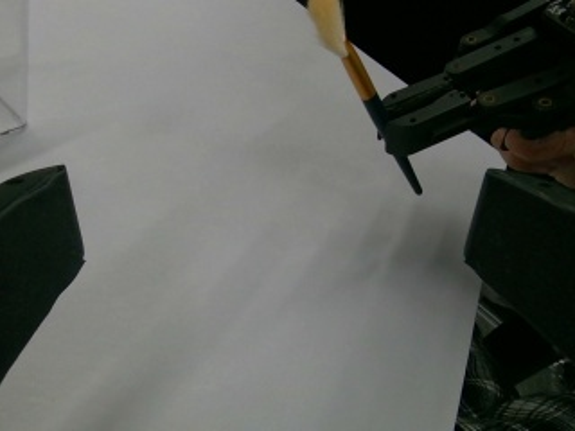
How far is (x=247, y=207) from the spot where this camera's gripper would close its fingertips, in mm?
146

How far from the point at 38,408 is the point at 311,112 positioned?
1.002 feet

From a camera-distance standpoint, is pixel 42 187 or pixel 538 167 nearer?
pixel 42 187

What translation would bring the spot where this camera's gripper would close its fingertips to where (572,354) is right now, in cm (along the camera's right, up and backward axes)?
(5.3, -2.8, 3.7)

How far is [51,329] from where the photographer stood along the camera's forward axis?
6.08 inches

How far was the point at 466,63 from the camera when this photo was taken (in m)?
0.211

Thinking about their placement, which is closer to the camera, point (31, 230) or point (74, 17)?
point (31, 230)

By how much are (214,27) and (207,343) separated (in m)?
0.316

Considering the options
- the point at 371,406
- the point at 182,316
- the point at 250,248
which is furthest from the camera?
the point at 250,248

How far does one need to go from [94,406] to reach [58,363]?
0.023m

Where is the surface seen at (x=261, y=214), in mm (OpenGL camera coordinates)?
(-17, 1, -254)

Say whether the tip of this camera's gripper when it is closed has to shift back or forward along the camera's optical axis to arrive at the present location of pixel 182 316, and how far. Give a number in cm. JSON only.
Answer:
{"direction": "forward", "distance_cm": 7.8}

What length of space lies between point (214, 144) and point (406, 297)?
0.558 ft

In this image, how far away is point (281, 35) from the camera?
43.7cm

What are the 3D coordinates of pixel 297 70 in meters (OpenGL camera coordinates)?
(0.009, 0.149, -0.403)

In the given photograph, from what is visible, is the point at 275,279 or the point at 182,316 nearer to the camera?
the point at 182,316

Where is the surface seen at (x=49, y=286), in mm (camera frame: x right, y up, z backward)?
(-48, -14, -74)

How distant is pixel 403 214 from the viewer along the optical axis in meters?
0.334

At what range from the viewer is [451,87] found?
20.8 centimetres

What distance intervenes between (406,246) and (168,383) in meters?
0.209

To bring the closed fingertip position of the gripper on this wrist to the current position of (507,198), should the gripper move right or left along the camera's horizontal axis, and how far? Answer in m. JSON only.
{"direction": "right", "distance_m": 0.049}

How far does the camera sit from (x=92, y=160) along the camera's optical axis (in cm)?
21.6

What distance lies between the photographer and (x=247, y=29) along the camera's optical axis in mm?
407

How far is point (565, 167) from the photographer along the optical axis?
22.6 cm

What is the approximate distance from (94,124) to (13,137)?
46 mm

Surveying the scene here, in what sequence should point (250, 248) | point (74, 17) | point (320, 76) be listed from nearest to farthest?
point (250, 248), point (74, 17), point (320, 76)

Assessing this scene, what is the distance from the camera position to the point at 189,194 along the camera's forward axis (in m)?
0.235
